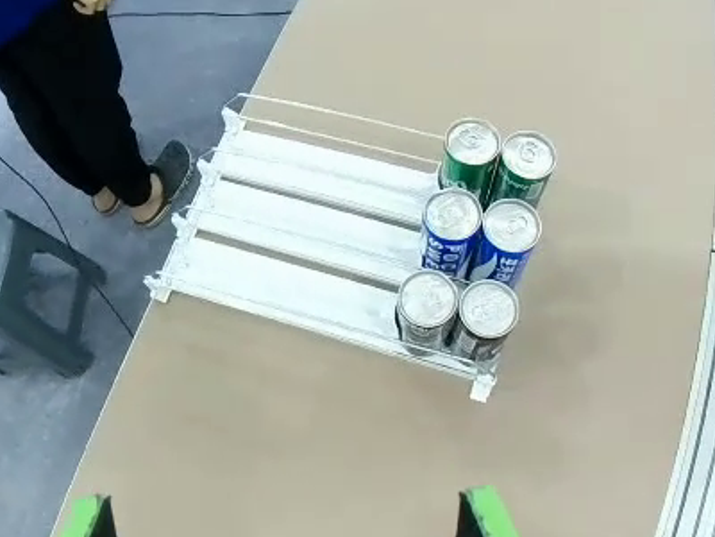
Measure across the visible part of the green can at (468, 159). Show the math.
Real size ≈ 4.8 cm
Endpoints: (444, 155), (495, 164)
Size in the image = sqrt((495 - 444)^2 + (164 - 155)^2) = 52 px
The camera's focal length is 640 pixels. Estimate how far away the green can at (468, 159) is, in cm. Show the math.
Distance = focal length * real size / size in the image = 640 * 4.8 / 52 = 59.1 cm
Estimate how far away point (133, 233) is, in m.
1.774
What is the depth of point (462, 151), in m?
0.562
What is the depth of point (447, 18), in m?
0.786
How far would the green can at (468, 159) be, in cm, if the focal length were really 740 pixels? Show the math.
Distance = focal length * real size / size in the image = 740 * 4.8 / 52 = 68.3 cm
